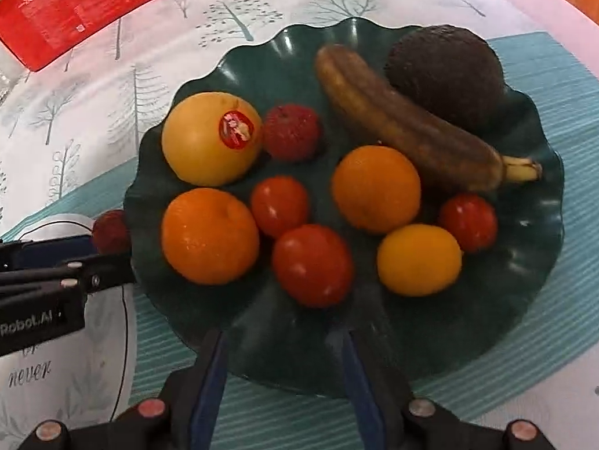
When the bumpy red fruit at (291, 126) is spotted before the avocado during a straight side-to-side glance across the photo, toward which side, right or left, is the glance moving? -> right
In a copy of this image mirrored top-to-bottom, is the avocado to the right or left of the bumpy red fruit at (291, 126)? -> right
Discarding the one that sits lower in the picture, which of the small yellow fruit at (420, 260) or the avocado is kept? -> the avocado
